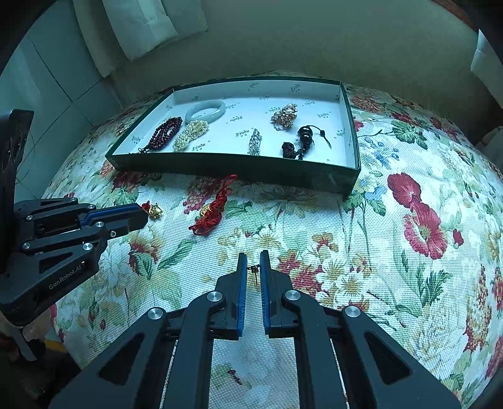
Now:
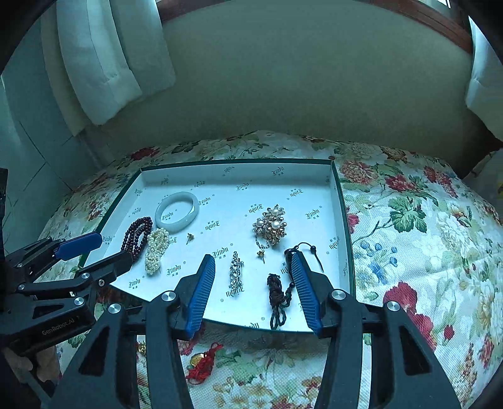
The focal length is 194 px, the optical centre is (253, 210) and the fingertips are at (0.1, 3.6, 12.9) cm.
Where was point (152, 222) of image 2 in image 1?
[182, 120]
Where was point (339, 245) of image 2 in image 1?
[345, 132]
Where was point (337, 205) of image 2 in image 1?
[344, 110]
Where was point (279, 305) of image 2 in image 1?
[291, 158]
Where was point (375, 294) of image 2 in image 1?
[380, 173]
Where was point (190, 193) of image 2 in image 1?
[218, 101]
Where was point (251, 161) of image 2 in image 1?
[273, 78]
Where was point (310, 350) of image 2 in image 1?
[321, 204]
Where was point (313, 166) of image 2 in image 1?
[325, 85]
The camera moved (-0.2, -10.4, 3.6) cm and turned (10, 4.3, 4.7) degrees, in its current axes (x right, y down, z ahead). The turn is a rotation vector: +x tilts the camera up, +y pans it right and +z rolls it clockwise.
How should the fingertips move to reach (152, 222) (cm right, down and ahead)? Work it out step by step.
Same point in image 1: (182, 120)
Lens distortion: too large to triangulate
Depth by eye ≈ 24.8 cm
Right of the camera ≈ -14.5 cm
Down from the camera ≈ 1.7 cm
From the fingertips = (right, down, depth) - fingertips = (-14.5, 1.7, 24.8) - (0.1, 3.6, 12.9) = (-14.6, -1.9, 11.9) cm
Would closing now pinch that exact spot? no
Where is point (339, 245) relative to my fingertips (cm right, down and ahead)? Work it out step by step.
Same point in image 1: (345, 132)
Lens distortion: too large to triangulate
Depth by eye ≈ 19.0 cm
Right of the camera ≈ 9.2 cm
Down from the camera ≈ 3.7 cm
From the fingertips = (right, down, depth) - fingertips = (9.2, 3.7, 19.0) - (0.1, 3.6, 12.9) = (9.1, 0.1, 6.1) cm
Would closing now pinch that exact spot? no
